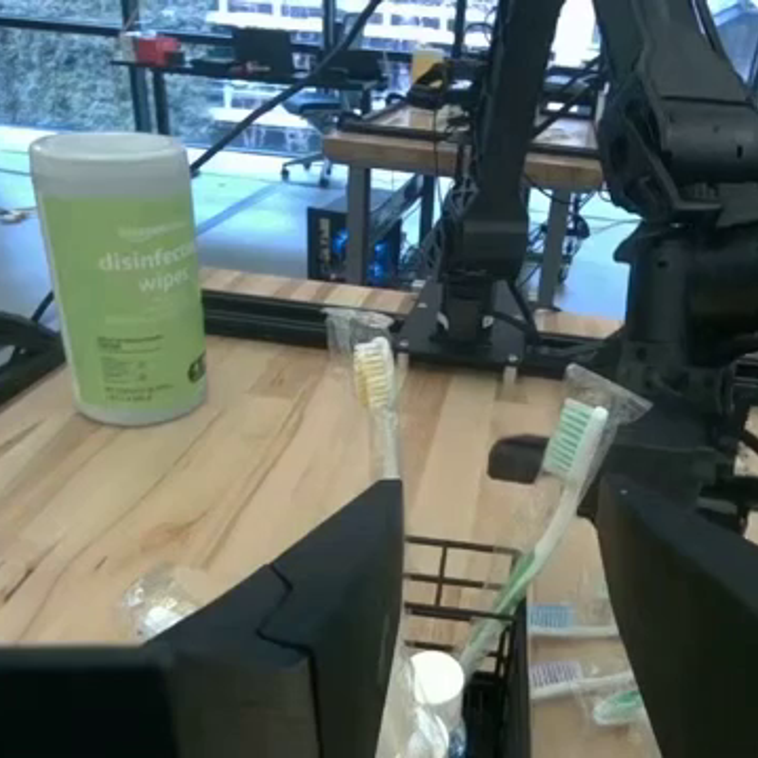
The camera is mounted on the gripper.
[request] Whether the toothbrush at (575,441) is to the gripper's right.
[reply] yes
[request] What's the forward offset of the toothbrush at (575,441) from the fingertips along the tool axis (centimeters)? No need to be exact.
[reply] Close to 12 cm.
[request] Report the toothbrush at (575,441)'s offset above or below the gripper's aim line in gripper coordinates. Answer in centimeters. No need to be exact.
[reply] Go 4 cm down.
